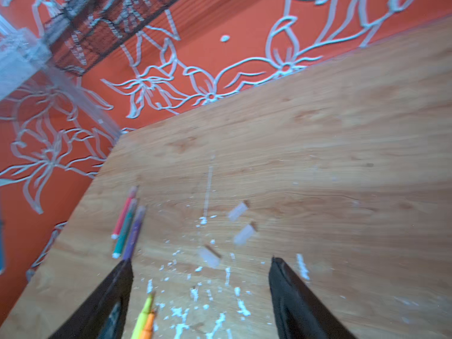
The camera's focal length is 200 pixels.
Which way and how far, horizontally and vertically, to line the fingers up with the yellow pen at column 141, row 322 in cm? A rough figure will do. Answer: 9 to the left and 27 down
Find the distance between the yellow pen at column 141, row 322 and the camera. (in cm) A rough figure will do. Answer: 31
